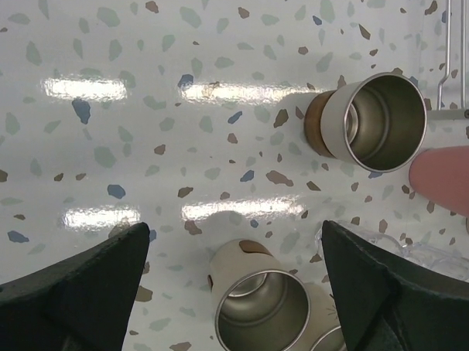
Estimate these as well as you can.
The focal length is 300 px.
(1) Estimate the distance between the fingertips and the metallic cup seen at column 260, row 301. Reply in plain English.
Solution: Roughly 18.0 cm.
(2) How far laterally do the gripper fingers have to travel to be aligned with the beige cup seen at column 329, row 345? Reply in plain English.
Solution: Best guess: 9.0 cm right.
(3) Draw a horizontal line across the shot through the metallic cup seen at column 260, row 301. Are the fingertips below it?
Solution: No.
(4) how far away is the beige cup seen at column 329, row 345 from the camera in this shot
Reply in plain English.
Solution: The depth is 31.8 cm.
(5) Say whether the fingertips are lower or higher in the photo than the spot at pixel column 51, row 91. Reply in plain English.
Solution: The fingertips are lower in the photo.
